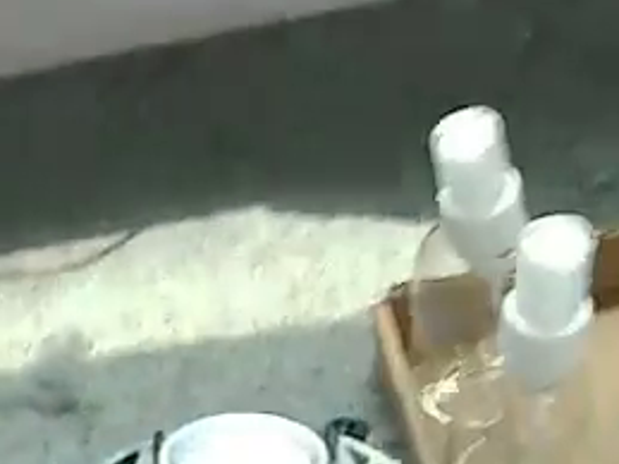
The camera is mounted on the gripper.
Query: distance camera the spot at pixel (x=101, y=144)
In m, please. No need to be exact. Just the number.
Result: 0.49
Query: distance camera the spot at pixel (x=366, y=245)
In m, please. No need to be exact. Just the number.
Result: 0.45
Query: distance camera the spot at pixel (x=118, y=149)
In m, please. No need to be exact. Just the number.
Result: 0.49
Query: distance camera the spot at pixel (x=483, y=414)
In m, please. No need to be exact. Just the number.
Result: 0.36
